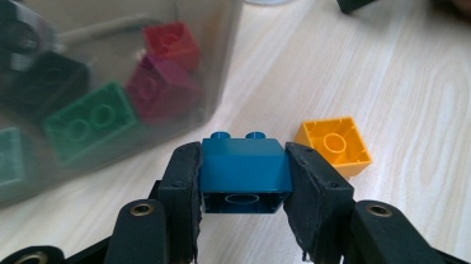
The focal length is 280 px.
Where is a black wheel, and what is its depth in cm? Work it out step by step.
Location: (22, 41)
Endpoints: (21, 22), (21, 52)
Size in pixels = 52 - 22 = 30 px
Physical size ≈ 1.7 cm
Distance from the camera = focal length · physical size / size in pixels = 280 · 1.7 / 30 = 15.9 cm
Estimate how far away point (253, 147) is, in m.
0.11
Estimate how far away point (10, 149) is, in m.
0.14
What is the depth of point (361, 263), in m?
0.07
